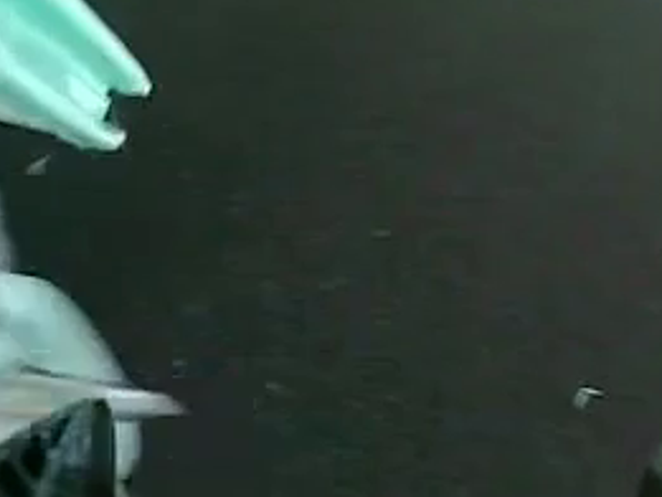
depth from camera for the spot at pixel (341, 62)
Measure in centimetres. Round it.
39 cm
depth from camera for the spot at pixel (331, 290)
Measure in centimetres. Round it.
35 cm
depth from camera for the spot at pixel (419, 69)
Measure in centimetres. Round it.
40 cm
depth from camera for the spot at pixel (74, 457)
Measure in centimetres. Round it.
12 cm
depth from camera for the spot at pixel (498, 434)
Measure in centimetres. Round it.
34 cm
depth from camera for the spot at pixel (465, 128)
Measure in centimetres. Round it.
39 cm
